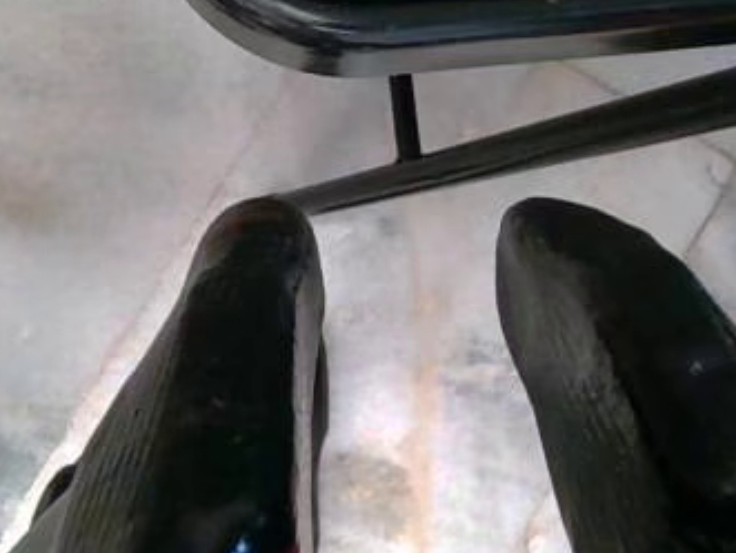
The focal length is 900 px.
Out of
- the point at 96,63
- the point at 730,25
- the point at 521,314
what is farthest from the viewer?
the point at 96,63

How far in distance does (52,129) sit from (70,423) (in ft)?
0.689

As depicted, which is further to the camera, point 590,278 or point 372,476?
point 372,476

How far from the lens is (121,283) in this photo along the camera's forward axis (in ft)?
2.095

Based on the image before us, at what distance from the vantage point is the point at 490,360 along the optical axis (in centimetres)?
65.2

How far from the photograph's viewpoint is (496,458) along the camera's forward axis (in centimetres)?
65.6

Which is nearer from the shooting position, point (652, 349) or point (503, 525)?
point (652, 349)

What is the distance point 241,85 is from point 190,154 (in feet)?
0.203

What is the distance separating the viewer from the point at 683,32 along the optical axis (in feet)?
0.800

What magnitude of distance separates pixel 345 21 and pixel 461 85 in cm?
42.7

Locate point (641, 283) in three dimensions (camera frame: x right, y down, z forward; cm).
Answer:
(2.3, 0.0, 7.7)

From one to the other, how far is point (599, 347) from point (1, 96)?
0.639m

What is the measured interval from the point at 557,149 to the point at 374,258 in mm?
270

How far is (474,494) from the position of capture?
65.7 cm

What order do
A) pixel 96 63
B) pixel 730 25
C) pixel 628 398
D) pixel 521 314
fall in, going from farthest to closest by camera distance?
pixel 96 63 > pixel 730 25 > pixel 521 314 > pixel 628 398

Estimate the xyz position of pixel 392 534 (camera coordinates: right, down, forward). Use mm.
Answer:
(16, 179, 657)

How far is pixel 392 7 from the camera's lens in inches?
8.98

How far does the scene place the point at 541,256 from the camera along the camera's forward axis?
0.300 ft

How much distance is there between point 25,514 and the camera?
648mm

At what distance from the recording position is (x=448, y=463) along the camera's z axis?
656 millimetres

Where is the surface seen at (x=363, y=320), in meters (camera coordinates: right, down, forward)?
(-0.003, 0.030, 0.648)

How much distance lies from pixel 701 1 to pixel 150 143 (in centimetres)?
46.9

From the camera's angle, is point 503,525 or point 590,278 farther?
point 503,525
